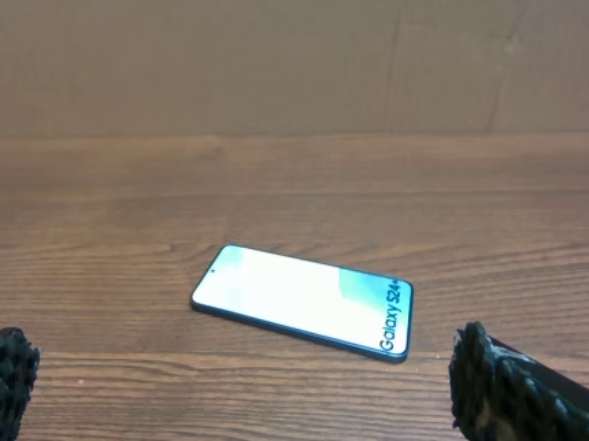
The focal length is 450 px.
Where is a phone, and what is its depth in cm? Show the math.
Pixel: (337, 306)
Opposite edges: (206, 273), (410, 324)
Size in pixels = sqrt((410 - 206)^2 + (324 - 273)^2) = 210 px
Real size ≈ 15.6 cm
Distance from the camera = focal length * real size / size in pixels = 450 * 15.6 / 210 = 33.4 cm
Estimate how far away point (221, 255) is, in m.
0.375
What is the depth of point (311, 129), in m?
0.620
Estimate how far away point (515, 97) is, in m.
0.590
